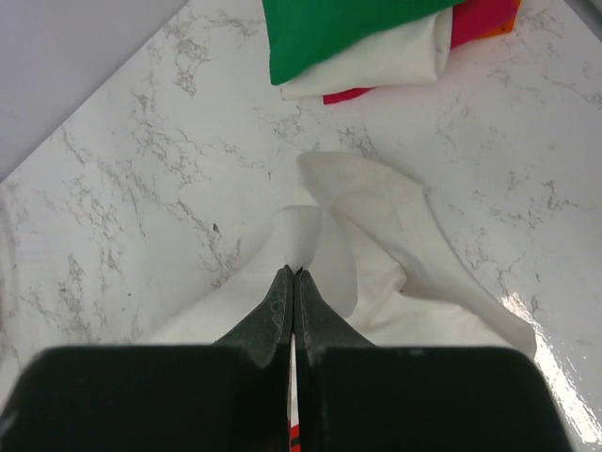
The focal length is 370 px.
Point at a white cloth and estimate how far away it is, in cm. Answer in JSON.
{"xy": [406, 54], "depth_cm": 29.6}
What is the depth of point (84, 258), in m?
0.546
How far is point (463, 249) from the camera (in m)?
0.322
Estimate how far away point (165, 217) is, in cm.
48.3
